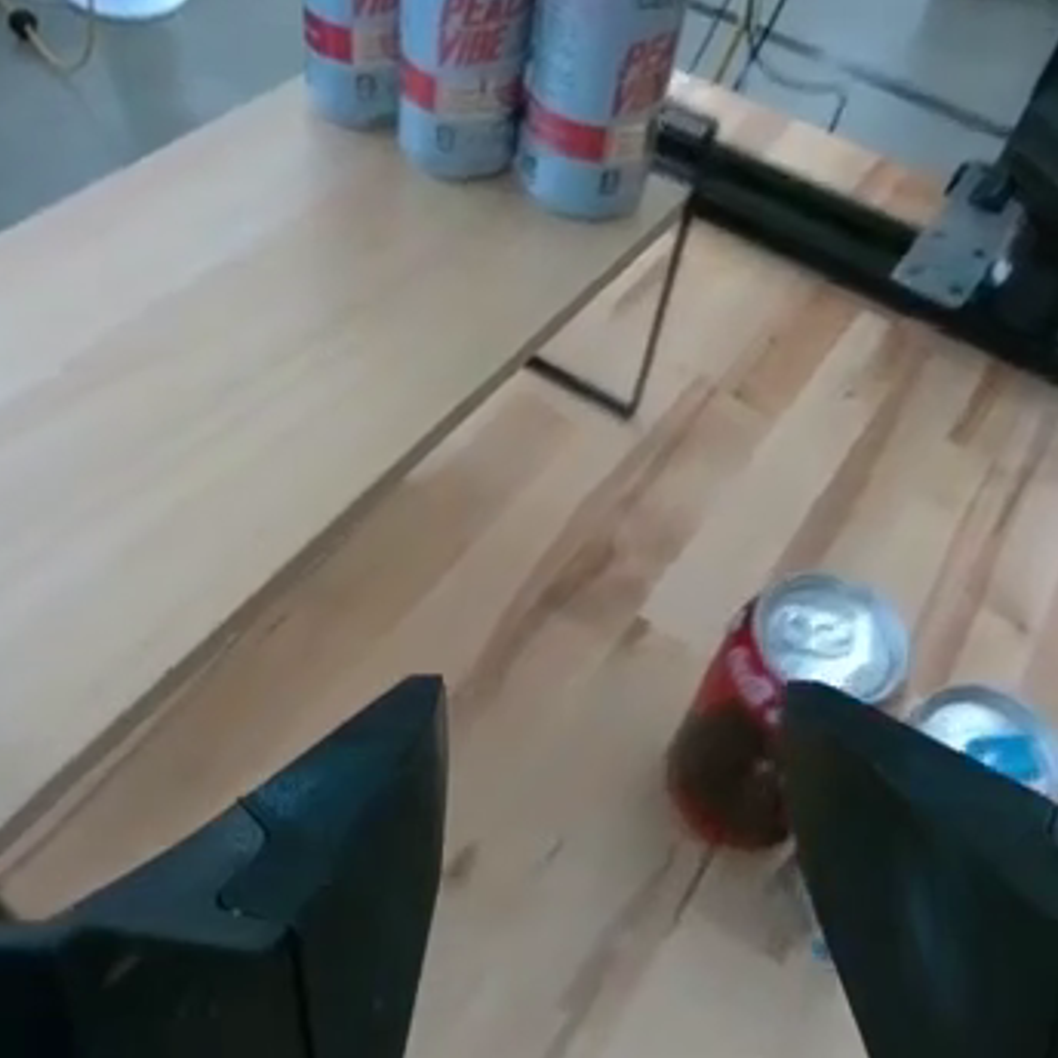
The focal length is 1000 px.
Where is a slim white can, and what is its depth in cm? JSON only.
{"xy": [370, 56], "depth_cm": 43.1}
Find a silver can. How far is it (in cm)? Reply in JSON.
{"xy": [979, 721], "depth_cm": 31.6}
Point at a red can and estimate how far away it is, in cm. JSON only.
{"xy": [813, 632], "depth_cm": 34.3}
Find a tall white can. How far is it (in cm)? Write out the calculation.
Pixel: (616, 66)
Edge pixels: (528, 90), (657, 104)
Apparent span = √((657 - 528)² + (104 - 90)²) = 130 px
True span ≈ 5.1 cm
Depth = focal length × true span / apparent span = 1000 × 5.1 / 130 = 39.2 cm
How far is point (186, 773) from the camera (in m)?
0.41
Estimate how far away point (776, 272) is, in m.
0.68
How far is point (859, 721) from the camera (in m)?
0.09
